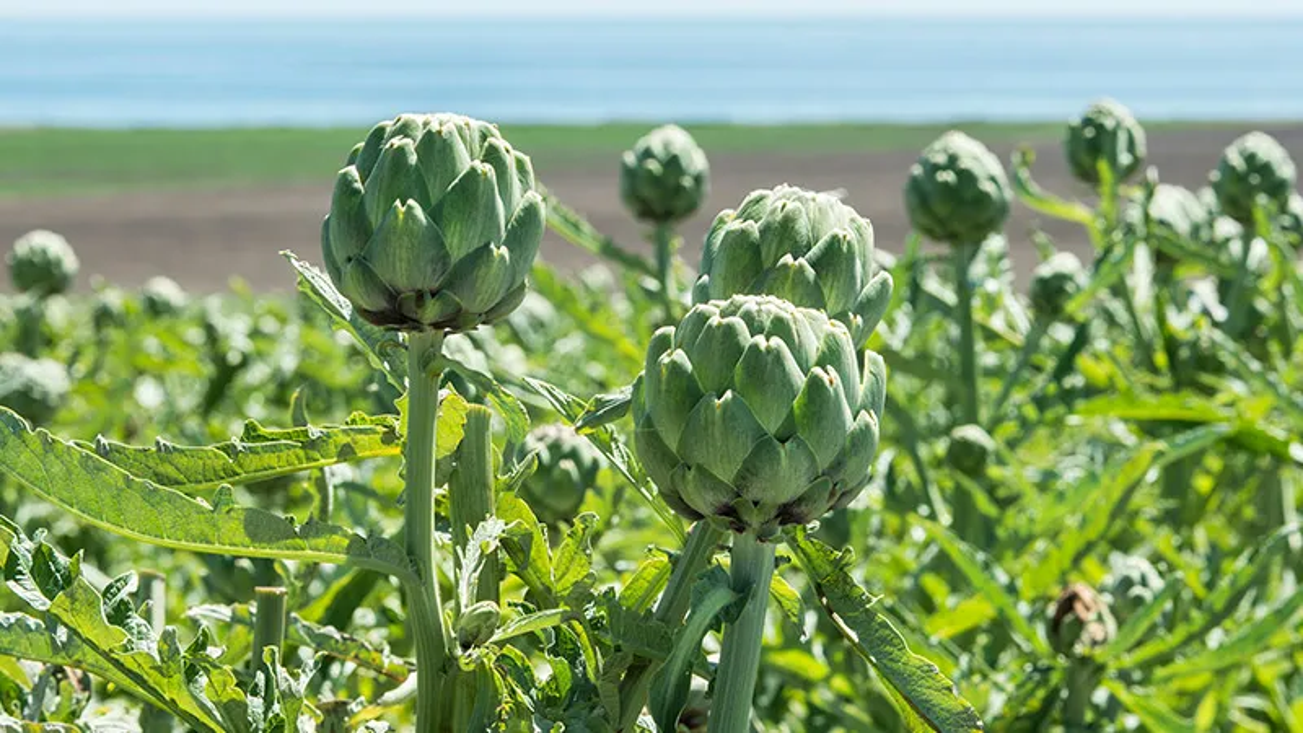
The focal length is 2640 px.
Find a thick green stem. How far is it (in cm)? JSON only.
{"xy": [474, 494], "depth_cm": 118.0}
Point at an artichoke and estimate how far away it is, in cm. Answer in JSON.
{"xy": [758, 412], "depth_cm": 106.1}
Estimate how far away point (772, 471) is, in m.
1.057
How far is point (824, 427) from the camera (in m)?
1.057
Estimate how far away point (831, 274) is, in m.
1.152
